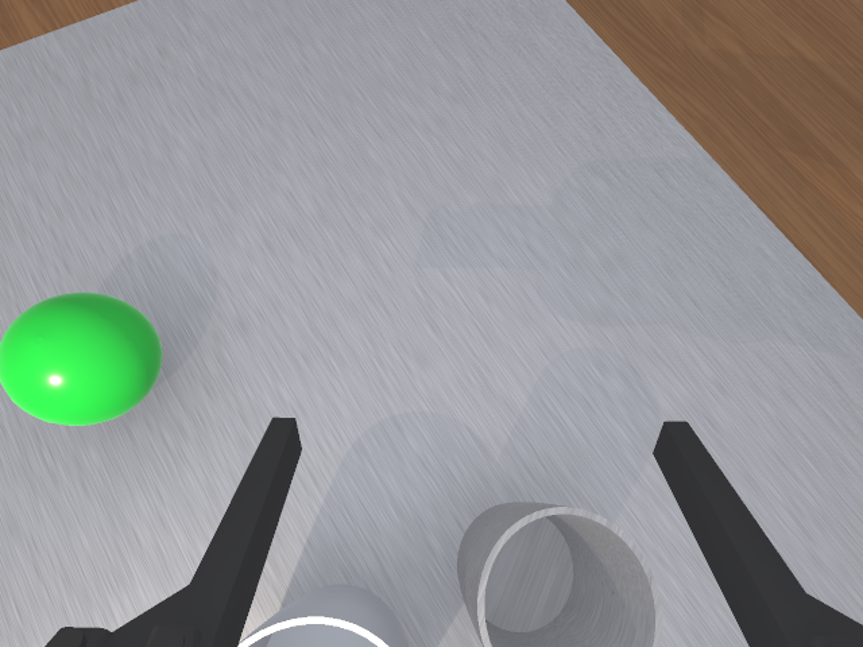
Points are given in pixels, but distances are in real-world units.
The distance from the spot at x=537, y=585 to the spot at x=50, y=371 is 20 cm.
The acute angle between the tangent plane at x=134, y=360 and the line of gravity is 22°.
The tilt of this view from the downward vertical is 18°.
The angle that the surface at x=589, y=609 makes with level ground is 88°.
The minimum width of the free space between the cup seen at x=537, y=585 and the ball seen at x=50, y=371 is 14 cm.
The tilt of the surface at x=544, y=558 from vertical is 90°.
